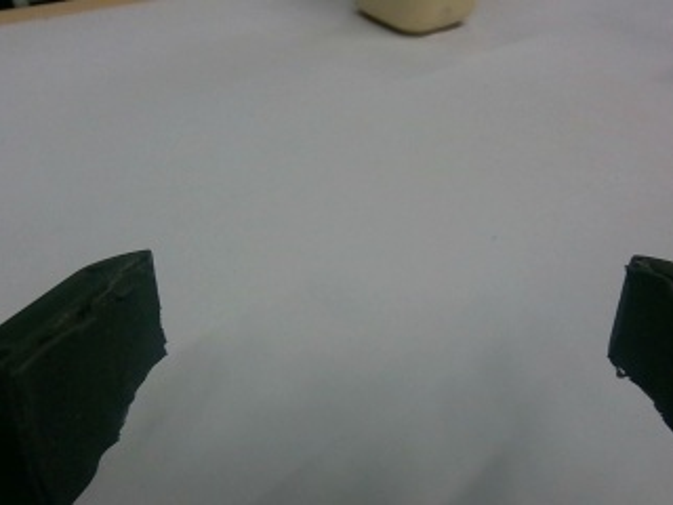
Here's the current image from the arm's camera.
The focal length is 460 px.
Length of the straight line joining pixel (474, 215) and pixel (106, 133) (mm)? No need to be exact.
About 189 mm

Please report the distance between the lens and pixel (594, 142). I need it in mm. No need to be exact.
About 260 mm

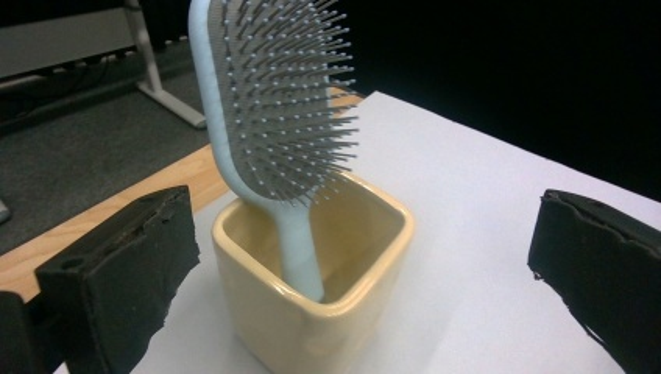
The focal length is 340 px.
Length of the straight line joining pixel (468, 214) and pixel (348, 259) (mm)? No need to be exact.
About 165 mm

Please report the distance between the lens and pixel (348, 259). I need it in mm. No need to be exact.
About 244 mm

